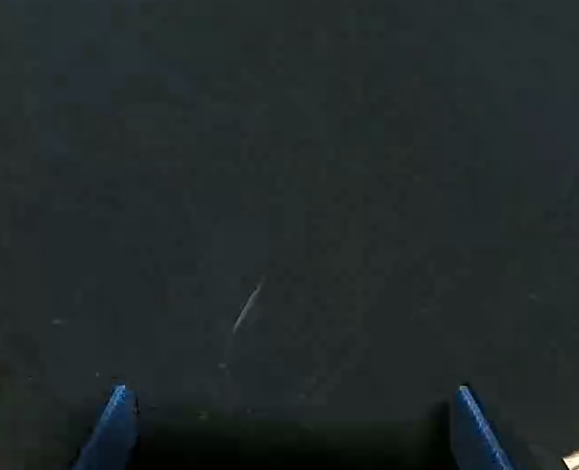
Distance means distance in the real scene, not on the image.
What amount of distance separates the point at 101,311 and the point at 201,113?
0.058 meters

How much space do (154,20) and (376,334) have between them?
0.109 metres

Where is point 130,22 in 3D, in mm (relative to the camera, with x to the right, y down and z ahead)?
(-48, -65, 152)

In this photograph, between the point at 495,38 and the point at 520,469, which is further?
the point at 495,38

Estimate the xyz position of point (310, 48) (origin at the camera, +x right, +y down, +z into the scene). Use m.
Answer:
(0.005, -0.050, 0.142)

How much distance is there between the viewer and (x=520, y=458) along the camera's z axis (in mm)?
86

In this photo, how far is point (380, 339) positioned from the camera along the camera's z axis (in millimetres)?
124

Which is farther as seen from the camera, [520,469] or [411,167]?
[411,167]

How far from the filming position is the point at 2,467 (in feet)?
0.416

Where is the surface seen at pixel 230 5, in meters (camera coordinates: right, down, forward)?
(-0.017, -0.066, 0.148)

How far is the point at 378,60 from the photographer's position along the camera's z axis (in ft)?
0.453

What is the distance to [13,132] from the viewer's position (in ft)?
0.491

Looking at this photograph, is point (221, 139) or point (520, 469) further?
point (221, 139)

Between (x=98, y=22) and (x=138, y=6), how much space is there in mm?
14

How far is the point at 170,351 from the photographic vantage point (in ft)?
0.429

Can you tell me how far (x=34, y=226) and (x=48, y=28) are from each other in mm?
66

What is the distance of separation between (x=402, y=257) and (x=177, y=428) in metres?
0.069

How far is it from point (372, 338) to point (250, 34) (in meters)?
0.088

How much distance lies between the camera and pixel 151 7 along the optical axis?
152 mm

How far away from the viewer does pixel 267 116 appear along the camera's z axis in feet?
0.458

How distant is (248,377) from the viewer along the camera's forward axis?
5.01 inches
